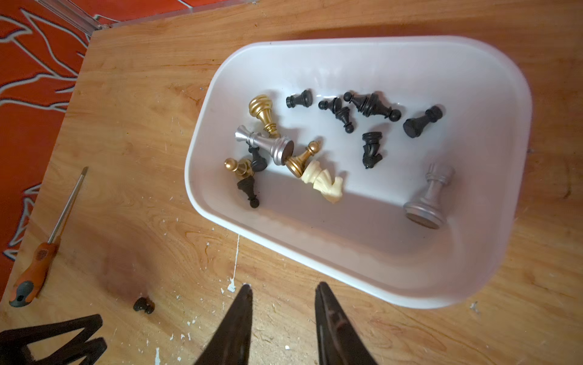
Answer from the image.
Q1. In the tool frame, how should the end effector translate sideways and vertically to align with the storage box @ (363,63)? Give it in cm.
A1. right 6.5 cm, up 9.1 cm

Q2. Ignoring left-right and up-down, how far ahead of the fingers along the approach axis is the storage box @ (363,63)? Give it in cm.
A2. 13.3 cm

